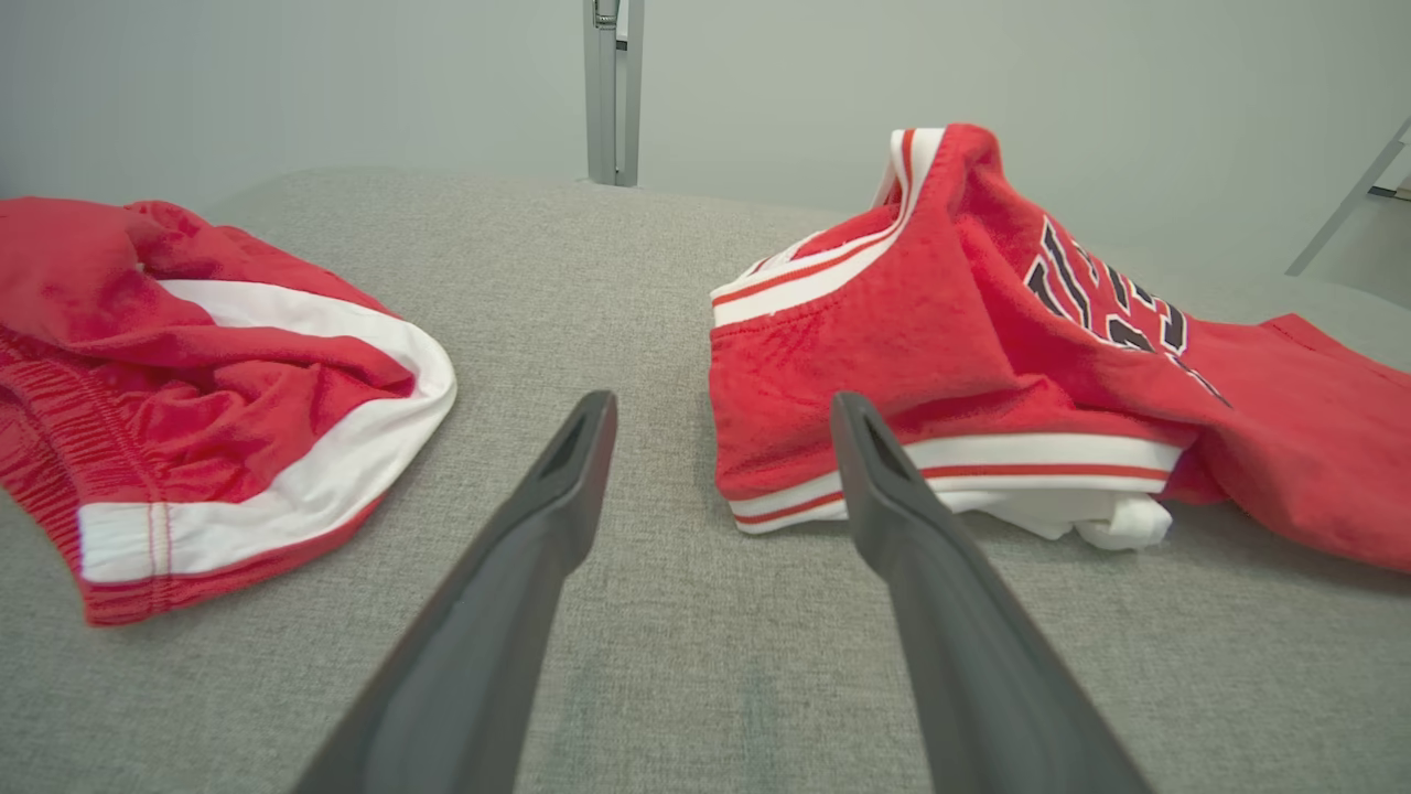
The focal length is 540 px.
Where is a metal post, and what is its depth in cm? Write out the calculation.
Location: (604, 88)
Edge pixels: (585, 91), (640, 93)
Apparent size = sqrt((640 - 585)**2 + (93 - 91)**2) = 55 px
Actual size ~ 6.2 cm
Depth = focal length * actual size / apparent size = 540 * 6.2 / 55 = 60.9 cm
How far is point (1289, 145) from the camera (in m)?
0.591
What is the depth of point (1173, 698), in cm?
15.5
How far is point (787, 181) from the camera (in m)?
0.670
